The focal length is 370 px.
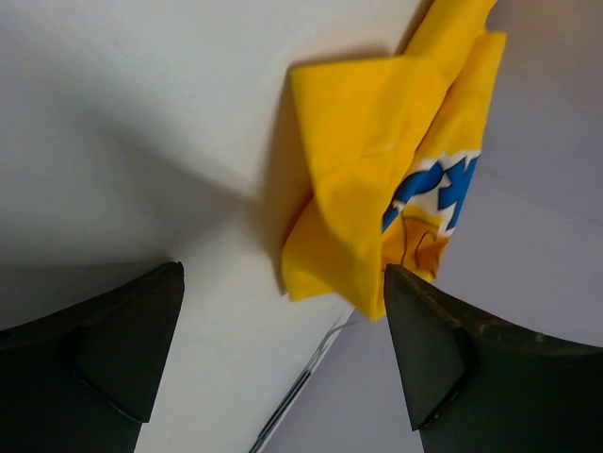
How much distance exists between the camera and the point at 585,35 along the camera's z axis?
11.63 inches

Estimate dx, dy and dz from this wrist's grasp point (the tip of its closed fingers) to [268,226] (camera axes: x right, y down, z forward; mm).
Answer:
(-8, -18, 47)

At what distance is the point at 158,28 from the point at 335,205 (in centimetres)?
10.5

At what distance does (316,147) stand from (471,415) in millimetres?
115

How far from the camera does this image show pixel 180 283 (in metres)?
0.145

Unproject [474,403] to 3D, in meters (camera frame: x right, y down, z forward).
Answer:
(0.035, 0.034, 0.072)

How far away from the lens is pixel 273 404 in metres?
0.472

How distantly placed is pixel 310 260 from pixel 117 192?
11.7 centimetres

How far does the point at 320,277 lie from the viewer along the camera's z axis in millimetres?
204

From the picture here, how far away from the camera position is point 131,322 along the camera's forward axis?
0.103 metres

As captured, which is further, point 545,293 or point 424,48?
point 545,293

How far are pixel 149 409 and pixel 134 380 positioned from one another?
1.8cm

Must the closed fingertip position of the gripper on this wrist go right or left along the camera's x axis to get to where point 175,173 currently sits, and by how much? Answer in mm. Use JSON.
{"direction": "left", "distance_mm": 33}

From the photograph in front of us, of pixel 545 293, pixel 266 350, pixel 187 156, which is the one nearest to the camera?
pixel 187 156

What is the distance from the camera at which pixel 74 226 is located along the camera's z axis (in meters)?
0.101

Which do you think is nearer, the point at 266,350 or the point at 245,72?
the point at 245,72

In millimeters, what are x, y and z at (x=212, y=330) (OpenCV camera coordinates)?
(-46, 56, 207)

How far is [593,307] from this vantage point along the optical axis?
0.555 m

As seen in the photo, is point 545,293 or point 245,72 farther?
point 545,293

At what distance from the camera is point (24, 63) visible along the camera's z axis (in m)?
0.073

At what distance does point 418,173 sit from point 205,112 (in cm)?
19.9

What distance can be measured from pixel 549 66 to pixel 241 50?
358 millimetres

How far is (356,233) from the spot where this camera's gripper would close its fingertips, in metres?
0.043

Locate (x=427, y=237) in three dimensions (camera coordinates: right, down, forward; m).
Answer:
(0.127, 0.007, 0.354)

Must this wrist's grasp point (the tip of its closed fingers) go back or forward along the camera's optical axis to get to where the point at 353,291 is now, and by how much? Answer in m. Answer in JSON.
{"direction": "forward", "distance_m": 0.033}

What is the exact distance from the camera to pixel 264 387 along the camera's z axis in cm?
37.9

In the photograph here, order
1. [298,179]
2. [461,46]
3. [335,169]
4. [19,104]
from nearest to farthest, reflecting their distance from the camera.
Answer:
[19,104] → [335,169] → [298,179] → [461,46]
